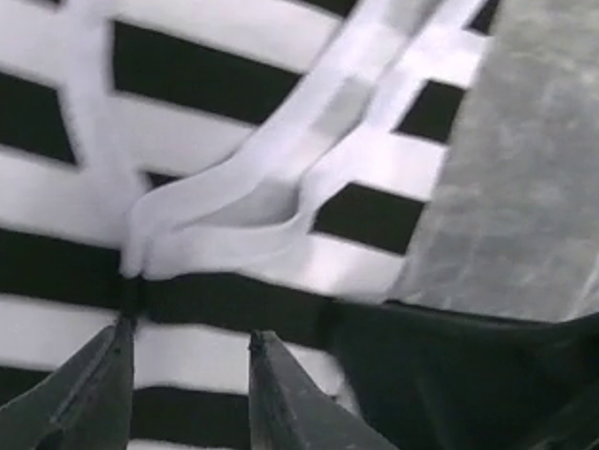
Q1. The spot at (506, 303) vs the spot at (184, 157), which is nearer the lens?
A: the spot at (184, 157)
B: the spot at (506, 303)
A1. A

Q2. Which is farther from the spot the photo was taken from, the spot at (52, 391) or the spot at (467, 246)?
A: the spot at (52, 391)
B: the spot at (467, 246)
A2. B

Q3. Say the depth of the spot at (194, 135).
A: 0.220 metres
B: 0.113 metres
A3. A

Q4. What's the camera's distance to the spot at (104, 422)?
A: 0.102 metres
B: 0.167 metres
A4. A

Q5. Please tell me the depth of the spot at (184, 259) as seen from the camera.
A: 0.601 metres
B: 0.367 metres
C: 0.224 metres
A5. C

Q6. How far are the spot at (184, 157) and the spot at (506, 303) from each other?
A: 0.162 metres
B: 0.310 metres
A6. A

